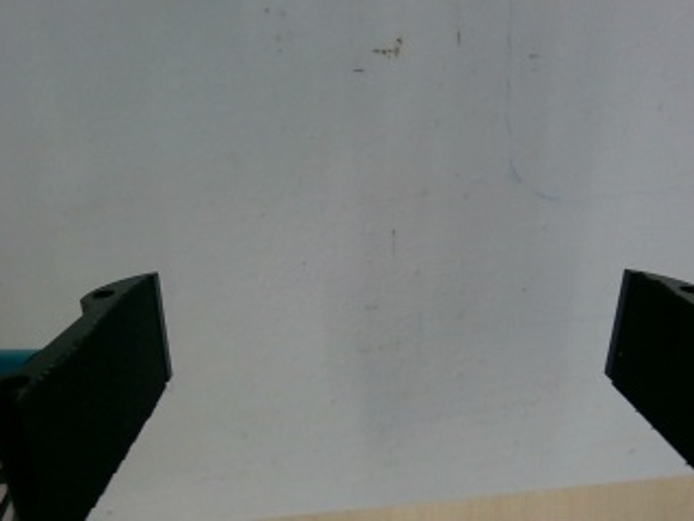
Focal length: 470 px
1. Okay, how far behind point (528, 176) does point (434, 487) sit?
5.8 cm
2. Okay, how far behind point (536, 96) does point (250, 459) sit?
5.5 cm
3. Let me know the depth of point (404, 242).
26.2 cm
